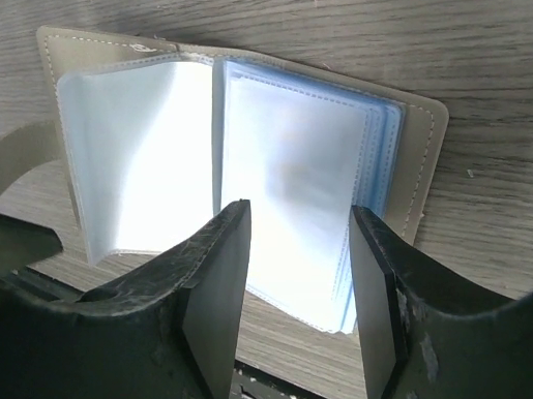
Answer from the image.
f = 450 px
From the hand's current position, the grey-olive bifold card holder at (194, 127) is to the left.
The camera sees the grey-olive bifold card holder at a depth of 170 millimetres.
